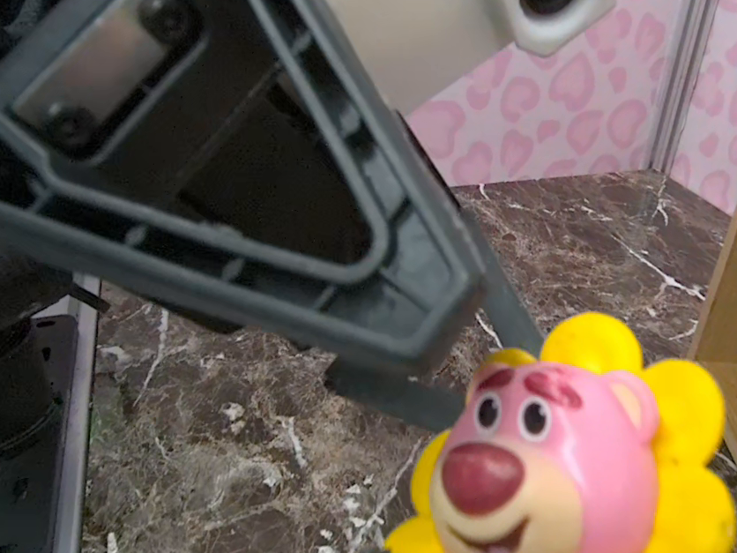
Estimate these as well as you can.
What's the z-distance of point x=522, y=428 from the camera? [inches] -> 3 in
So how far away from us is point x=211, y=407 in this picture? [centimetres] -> 44 cm
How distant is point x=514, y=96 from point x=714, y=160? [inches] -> 12 in
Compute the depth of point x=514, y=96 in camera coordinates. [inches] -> 30 in
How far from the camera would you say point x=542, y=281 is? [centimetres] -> 56 cm
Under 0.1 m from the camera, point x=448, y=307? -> Yes
